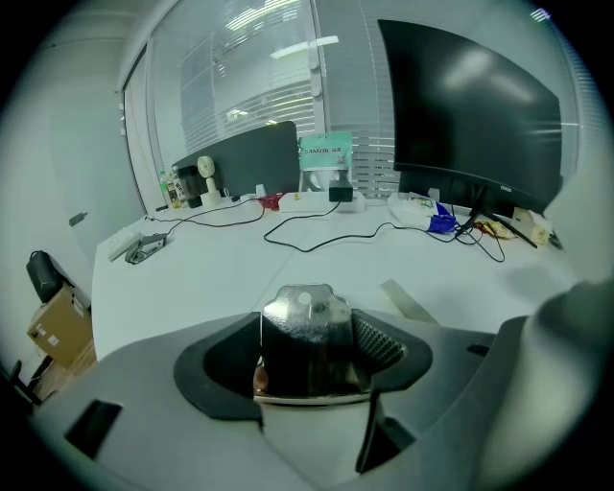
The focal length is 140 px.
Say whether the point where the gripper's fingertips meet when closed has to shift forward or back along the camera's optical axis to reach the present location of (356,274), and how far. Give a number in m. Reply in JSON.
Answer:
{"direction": "forward", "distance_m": 0.051}

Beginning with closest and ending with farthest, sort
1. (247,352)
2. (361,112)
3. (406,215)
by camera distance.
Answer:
(247,352) < (406,215) < (361,112)

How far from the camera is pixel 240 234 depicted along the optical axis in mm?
277

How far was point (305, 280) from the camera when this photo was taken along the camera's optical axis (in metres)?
0.160

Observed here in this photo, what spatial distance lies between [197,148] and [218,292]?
0.847 metres

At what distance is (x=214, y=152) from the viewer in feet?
1.572

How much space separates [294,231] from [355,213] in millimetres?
157

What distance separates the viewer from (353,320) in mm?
96

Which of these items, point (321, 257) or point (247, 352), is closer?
point (247, 352)

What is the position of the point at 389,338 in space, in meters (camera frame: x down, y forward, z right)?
(0.048, 0.060, 0.042)

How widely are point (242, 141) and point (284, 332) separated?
0.585 meters

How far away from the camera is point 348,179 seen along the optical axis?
15.57 inches

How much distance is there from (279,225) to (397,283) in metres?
0.234

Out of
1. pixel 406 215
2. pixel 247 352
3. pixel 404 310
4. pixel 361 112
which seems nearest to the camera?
pixel 247 352

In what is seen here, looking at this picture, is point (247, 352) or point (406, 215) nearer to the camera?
point (247, 352)

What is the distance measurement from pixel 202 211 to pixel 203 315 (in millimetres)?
513

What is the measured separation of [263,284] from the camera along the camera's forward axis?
158 mm

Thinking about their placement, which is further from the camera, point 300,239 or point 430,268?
point 300,239

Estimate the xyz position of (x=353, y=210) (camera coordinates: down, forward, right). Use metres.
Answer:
(-0.080, 0.333, 0.111)

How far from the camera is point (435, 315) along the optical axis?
100 mm

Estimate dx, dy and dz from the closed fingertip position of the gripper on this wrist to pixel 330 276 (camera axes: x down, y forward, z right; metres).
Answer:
(-0.016, 0.052, 0.019)

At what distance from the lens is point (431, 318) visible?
0.099m

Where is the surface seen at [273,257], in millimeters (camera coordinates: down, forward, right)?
(20, 203, -47)

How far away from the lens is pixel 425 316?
0.334ft

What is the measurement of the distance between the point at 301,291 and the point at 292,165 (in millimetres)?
435

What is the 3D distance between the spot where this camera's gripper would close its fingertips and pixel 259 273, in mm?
95

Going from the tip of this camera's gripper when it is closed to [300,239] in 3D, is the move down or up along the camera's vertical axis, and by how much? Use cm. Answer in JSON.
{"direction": "up", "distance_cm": 6.1}
